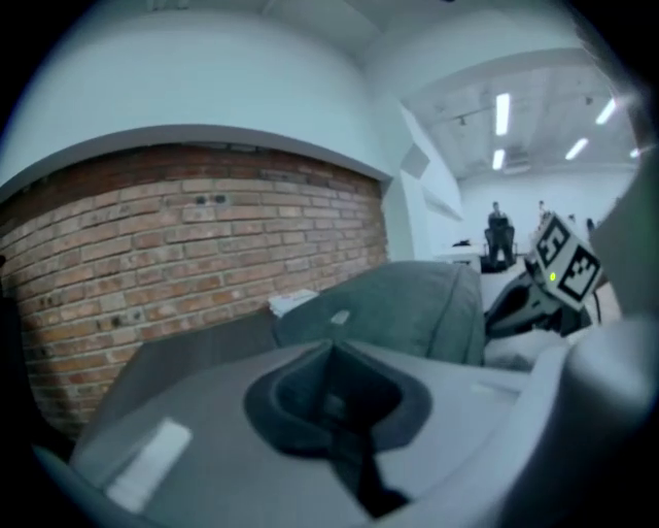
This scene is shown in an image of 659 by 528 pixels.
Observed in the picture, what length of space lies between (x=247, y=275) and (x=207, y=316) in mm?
203

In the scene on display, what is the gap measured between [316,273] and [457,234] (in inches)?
178.38

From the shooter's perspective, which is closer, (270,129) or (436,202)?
(270,129)

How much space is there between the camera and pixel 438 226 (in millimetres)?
2147

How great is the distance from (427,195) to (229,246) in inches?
82.01

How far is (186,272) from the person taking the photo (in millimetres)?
403

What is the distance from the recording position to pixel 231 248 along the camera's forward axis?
49.9cm

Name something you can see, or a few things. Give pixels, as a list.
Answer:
- brick wall [185, 248]
- bag [413, 303]

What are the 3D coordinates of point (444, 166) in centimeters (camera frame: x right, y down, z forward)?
(255.6, -222.0, 265.6)

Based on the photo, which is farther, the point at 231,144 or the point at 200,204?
the point at 231,144

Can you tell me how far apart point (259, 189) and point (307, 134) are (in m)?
0.31

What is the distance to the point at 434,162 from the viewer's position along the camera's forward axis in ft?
6.47

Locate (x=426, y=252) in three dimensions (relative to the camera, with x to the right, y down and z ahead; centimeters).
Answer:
(80.3, -11.0, 116.5)

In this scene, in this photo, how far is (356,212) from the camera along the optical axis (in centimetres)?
92.0

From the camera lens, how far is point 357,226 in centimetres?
92.0

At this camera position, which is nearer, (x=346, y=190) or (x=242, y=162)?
(x=242, y=162)

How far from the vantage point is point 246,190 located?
53.0 cm

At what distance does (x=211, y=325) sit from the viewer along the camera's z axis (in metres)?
0.44
